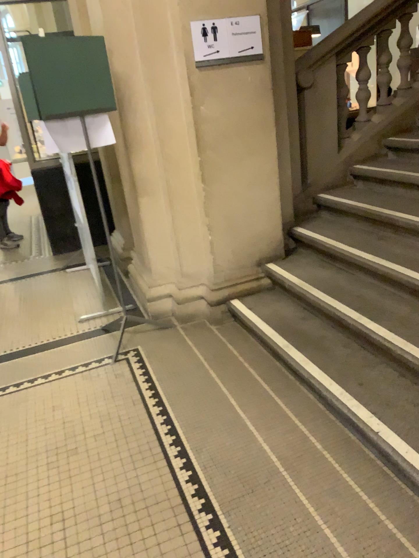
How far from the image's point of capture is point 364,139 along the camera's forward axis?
3635mm

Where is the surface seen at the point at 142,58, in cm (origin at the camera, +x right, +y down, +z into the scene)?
(-40, -127, 273)

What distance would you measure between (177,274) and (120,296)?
0.66m

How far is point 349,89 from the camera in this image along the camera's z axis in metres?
3.58

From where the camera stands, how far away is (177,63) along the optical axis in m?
2.70

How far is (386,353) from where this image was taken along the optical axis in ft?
7.19

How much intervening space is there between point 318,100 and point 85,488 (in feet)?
9.57

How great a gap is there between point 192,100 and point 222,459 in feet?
6.53

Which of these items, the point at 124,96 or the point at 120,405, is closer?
the point at 120,405

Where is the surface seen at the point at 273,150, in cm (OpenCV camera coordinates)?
(40, -82, 302)

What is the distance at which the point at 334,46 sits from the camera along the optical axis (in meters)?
3.28

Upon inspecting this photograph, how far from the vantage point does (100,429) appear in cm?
226

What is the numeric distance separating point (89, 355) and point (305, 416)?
56.5 inches

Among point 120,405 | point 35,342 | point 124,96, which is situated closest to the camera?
point 120,405

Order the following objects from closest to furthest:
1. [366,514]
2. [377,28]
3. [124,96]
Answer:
[366,514] < [124,96] < [377,28]

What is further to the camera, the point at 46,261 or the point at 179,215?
the point at 46,261

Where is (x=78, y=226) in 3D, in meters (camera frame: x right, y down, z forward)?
(-0.89, -0.34, 3.16)

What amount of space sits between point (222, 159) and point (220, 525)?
2.02 meters

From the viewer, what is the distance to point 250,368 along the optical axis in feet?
8.54

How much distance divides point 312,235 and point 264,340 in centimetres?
86

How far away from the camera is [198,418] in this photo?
2.25 meters

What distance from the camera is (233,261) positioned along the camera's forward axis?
3.13m
